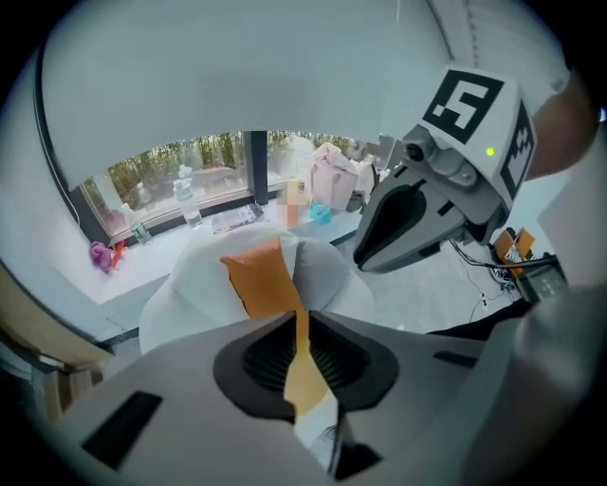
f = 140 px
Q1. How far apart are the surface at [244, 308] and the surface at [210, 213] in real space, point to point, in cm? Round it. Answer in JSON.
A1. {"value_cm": 53}

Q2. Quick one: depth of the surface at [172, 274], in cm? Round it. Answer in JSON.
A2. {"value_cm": 35}

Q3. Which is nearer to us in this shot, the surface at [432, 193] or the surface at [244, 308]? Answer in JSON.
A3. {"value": "surface at [432, 193]"}

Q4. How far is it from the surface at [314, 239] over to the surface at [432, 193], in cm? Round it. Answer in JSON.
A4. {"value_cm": 52}

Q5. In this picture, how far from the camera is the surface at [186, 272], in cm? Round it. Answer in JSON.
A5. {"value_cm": 36}

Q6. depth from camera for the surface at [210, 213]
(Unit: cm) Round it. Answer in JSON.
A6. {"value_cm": 67}

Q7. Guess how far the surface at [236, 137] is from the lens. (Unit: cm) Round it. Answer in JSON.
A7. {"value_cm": 65}

